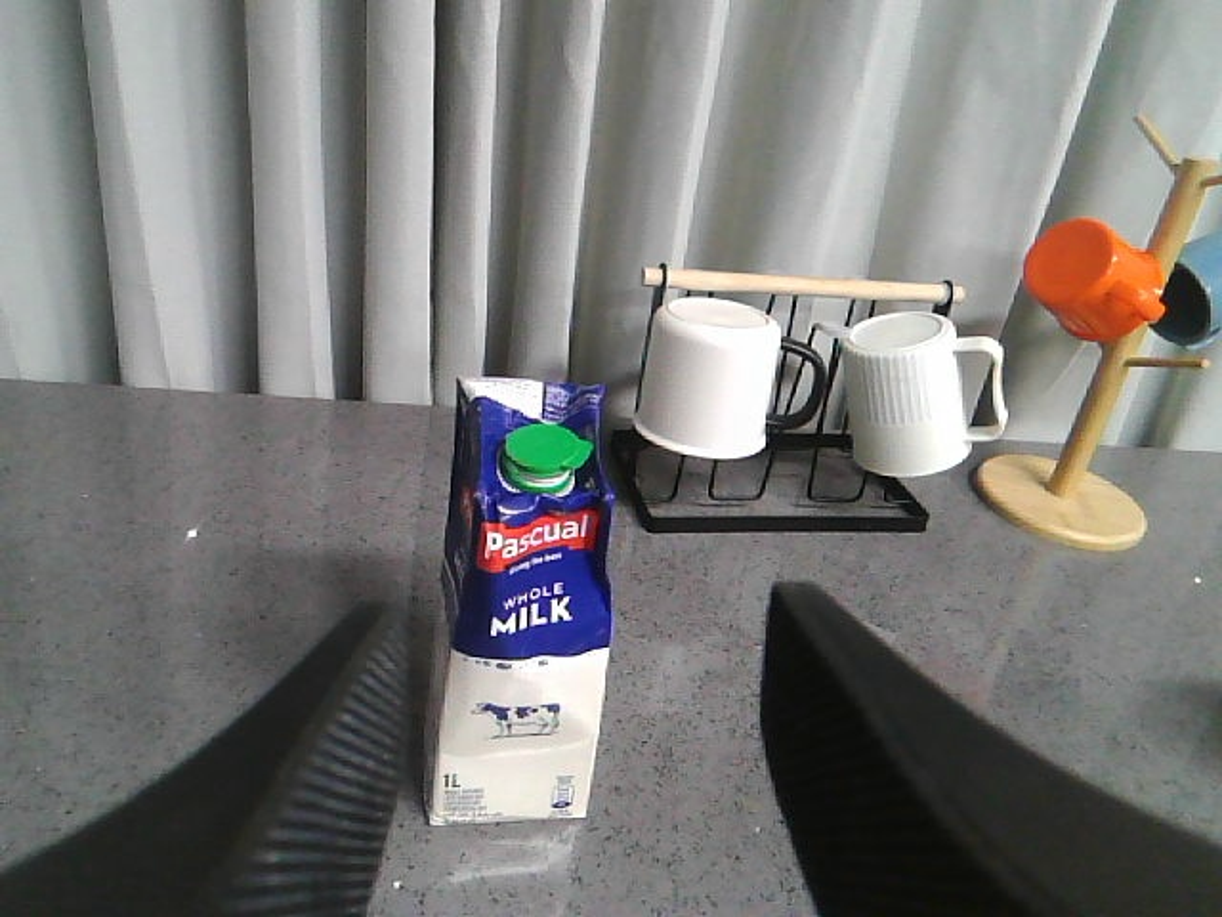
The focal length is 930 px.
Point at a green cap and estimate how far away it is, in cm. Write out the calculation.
Pixel: (545, 453)
Opposite edges: (505, 458), (587, 458)
Apparent size = 587 - 505 = 82 px
Physical size ≈ 3.2 cm
Depth = focal length · physical size / apparent size = 930 · 3.2 / 82 = 36.3 cm
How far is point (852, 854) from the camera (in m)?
0.087
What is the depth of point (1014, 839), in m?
0.067
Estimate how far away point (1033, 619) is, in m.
0.646
